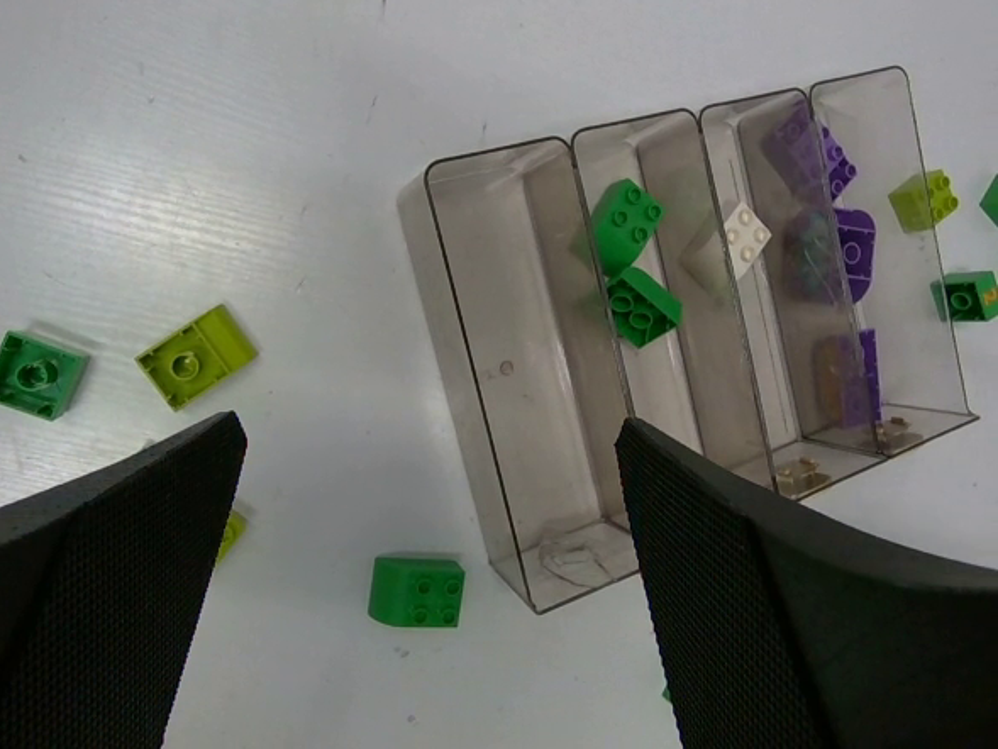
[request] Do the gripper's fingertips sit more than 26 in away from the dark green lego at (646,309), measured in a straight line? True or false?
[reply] false
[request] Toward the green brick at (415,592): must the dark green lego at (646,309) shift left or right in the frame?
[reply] left
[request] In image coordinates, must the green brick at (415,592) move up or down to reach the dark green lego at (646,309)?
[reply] up
